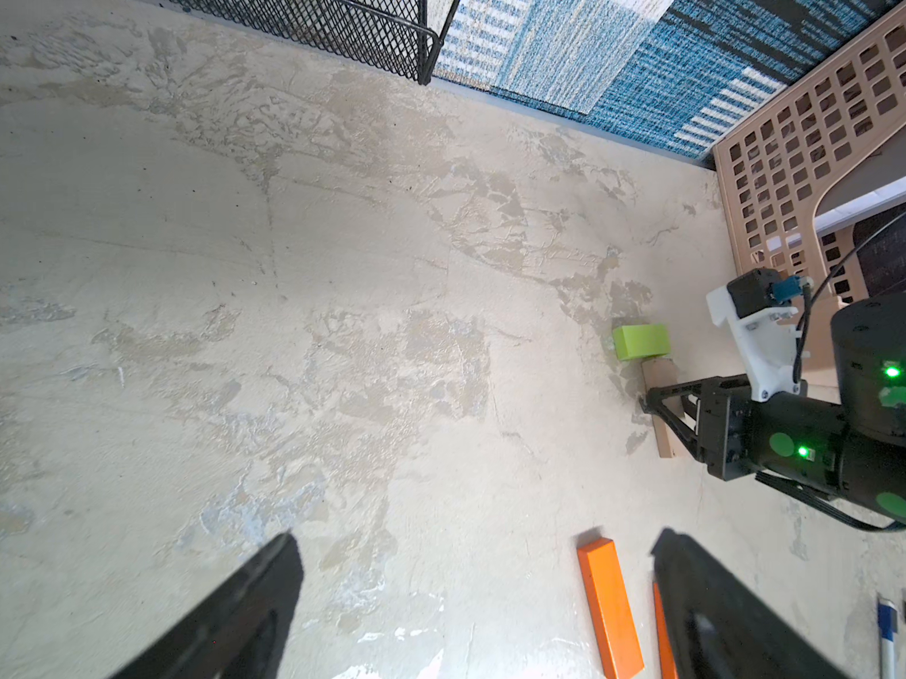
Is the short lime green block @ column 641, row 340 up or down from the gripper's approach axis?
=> down
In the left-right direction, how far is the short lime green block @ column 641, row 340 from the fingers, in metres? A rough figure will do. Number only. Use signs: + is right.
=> 0.15
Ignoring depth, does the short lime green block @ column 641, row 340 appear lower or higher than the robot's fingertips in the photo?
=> higher
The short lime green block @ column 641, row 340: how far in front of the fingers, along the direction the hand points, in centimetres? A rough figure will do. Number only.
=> 27
